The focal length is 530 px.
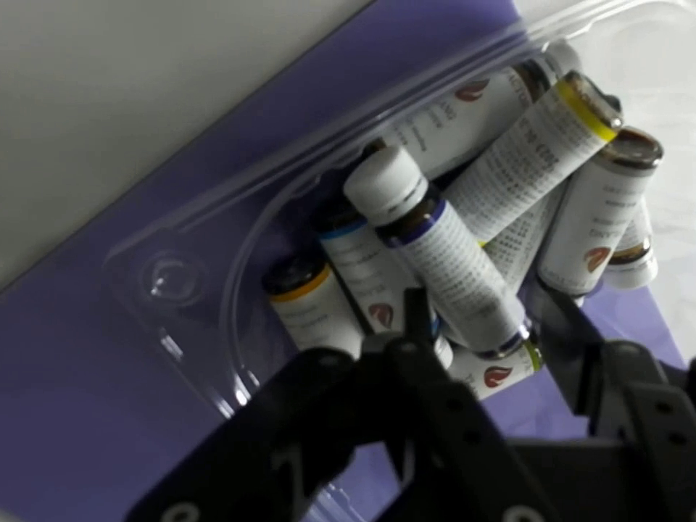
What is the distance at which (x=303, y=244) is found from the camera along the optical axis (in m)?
0.19

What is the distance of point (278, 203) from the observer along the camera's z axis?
187mm

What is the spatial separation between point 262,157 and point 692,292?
0.21 metres

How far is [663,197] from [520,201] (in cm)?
10.2

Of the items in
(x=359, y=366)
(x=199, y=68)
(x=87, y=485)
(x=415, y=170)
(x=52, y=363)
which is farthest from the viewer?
(x=87, y=485)

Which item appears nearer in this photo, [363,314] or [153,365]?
[363,314]

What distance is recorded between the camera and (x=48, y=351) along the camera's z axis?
0.629ft

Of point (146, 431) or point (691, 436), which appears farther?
point (146, 431)

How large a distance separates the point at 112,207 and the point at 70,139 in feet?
0.08

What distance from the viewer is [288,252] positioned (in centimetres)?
19.2

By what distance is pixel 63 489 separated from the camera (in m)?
0.21

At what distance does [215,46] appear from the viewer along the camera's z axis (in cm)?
16.6

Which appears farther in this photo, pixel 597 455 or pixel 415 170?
pixel 415 170

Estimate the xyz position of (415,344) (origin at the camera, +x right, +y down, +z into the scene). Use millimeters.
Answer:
(16, 20, 125)

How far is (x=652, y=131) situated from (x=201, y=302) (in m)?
0.19

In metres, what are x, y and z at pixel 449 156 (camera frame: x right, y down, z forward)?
(0.030, -0.031, 0.157)

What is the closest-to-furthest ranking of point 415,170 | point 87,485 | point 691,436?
point 691,436 < point 415,170 < point 87,485

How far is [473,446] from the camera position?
8.4 centimetres

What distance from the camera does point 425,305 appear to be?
151 millimetres

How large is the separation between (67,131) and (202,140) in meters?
0.04

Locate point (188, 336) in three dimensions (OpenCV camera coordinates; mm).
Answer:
(-58, 28, 200)

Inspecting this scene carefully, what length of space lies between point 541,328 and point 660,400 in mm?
75

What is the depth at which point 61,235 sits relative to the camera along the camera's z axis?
0.588 ft
